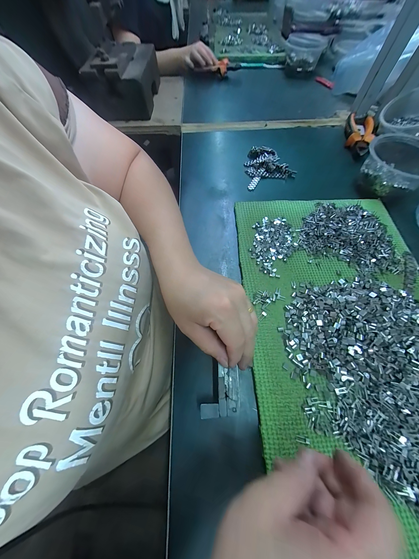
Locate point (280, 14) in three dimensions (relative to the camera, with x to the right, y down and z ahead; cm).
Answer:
(42.4, -157.1, 109.4)

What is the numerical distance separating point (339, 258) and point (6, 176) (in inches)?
14.62

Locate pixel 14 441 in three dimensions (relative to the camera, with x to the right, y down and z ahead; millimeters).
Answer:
(-120, 100, 114)

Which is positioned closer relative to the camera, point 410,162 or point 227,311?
point 227,311

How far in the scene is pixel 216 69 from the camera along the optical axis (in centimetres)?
60.4

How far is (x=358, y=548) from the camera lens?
0.292ft

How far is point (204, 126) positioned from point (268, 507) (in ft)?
2.092

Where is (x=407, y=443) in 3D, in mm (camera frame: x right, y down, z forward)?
(184, 153, 171)

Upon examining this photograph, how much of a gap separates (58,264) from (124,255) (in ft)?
0.168

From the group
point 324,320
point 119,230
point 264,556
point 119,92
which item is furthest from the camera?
point 119,92

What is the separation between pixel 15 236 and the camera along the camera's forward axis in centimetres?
13.2

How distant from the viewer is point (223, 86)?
647 mm

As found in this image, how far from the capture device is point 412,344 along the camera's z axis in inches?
7.94

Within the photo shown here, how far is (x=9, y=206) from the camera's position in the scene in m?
0.133

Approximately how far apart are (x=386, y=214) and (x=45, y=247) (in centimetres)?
47.1

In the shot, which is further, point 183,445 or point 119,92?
point 119,92

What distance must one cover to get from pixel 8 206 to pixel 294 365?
11.68 inches

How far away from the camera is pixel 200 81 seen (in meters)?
0.666

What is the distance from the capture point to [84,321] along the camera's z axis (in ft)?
0.496

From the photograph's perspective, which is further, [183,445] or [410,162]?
[410,162]

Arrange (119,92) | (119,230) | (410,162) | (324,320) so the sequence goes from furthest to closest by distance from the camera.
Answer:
1. (119,92)
2. (410,162)
3. (324,320)
4. (119,230)

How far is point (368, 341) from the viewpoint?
20.2cm

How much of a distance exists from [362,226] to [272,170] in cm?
19.5
